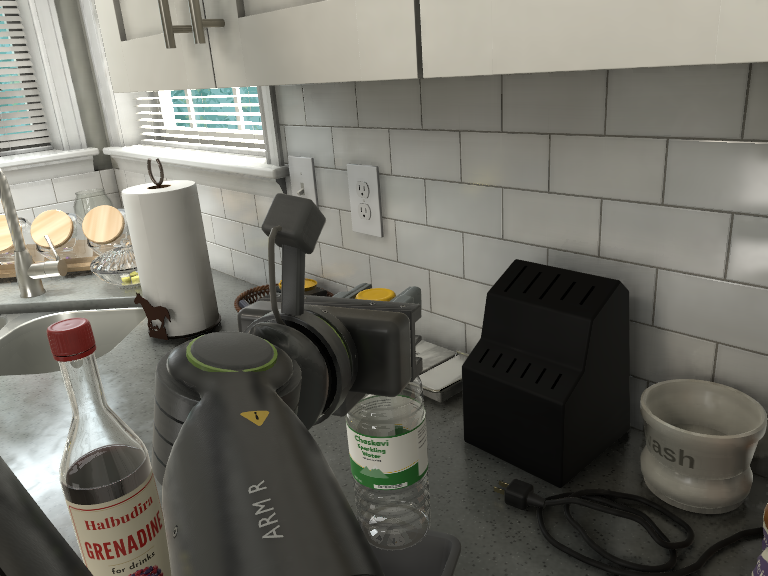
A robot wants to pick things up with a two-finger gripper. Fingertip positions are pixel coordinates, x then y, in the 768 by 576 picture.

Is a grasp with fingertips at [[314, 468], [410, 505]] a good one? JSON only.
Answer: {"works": false, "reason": "misses"}

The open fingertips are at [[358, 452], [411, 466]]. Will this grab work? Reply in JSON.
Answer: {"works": false, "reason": "finger_hits_object"}

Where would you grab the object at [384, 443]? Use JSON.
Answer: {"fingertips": [[340, 465], [437, 459]]}

